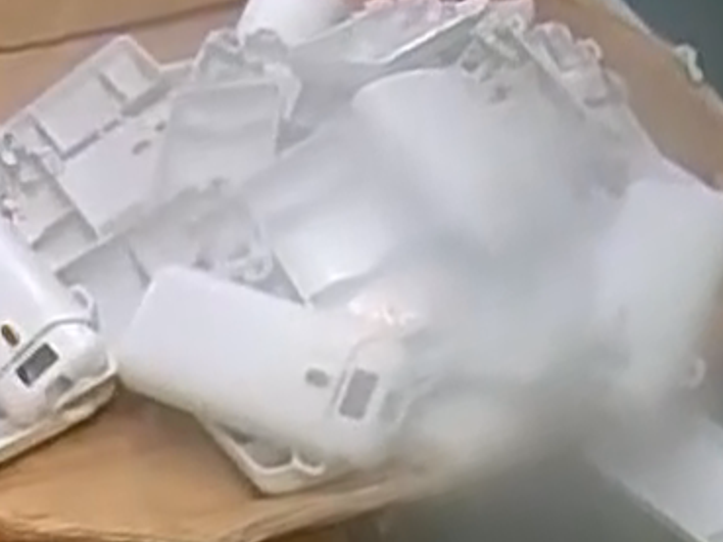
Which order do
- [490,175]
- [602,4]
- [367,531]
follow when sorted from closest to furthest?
[367,531] < [490,175] < [602,4]

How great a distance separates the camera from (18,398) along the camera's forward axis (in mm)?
496

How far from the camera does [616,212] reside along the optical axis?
20.83 inches

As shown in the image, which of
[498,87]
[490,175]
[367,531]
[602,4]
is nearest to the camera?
[367,531]

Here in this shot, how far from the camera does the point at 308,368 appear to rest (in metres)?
0.469

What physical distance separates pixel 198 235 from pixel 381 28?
6.41 inches

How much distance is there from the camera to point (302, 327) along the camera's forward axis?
0.476 m

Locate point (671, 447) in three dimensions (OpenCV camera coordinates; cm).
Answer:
(9.7, 5.5, 48.4)

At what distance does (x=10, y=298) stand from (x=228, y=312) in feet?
0.262

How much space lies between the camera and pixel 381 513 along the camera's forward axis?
18.43 inches

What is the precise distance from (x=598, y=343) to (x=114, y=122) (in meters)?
0.216

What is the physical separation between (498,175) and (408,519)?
129 mm

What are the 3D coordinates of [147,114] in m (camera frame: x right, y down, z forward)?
(-0.082, -0.060, 0.580)

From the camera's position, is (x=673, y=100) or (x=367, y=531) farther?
(x=673, y=100)

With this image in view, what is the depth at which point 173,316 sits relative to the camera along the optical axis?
0.487m

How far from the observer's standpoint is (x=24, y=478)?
51.1 centimetres

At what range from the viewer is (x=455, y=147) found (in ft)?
1.770

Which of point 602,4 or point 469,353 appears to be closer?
point 469,353

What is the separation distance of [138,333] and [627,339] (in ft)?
0.515

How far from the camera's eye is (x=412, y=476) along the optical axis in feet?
1.547

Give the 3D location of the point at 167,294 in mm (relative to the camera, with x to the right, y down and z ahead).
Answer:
(-63, 8, 493)

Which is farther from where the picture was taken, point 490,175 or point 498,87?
point 498,87

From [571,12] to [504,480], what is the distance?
25.6 centimetres
